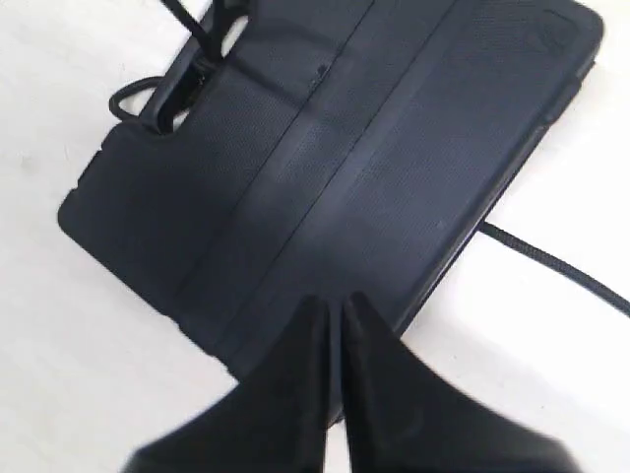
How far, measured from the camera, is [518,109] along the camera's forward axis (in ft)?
0.83

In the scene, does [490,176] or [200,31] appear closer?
[490,176]

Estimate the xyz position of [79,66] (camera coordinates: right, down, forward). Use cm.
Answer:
(-18.2, -11.7, 38.0)

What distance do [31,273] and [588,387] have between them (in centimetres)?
38.2

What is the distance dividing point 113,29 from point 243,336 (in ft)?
0.87

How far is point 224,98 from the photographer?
0.934ft

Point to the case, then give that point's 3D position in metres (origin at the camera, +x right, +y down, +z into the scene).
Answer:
(345, 168), at (0.017, -0.026, 0.265)

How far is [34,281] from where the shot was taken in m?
0.36

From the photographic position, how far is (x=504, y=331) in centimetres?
29.5

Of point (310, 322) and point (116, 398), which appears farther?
point (116, 398)

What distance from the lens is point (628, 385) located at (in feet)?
0.91

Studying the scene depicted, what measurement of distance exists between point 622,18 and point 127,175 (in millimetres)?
319

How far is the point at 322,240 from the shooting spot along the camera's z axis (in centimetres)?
26.1

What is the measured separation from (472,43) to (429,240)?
10.8cm

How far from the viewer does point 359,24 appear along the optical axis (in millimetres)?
275

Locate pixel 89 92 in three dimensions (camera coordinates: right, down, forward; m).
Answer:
(-0.172, -0.095, 0.375)

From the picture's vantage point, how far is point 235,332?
26.4cm
